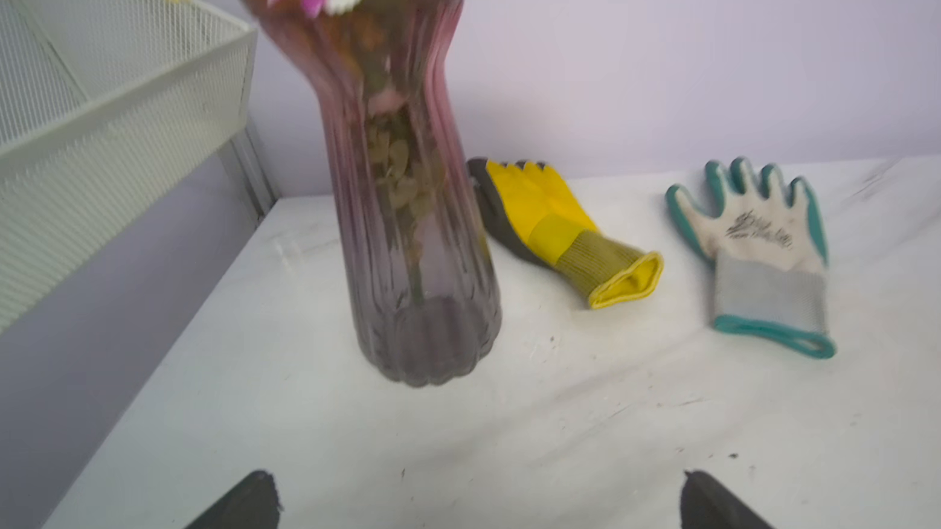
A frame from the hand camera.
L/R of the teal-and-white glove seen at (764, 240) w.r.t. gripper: Right.
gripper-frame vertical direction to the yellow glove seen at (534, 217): Down.
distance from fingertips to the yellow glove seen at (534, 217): 27.5 cm.
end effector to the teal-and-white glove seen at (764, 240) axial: 24.1 cm.
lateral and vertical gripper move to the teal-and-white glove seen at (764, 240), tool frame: Right: 22.9 cm; down: 4.5 cm.
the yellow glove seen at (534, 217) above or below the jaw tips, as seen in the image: Above.
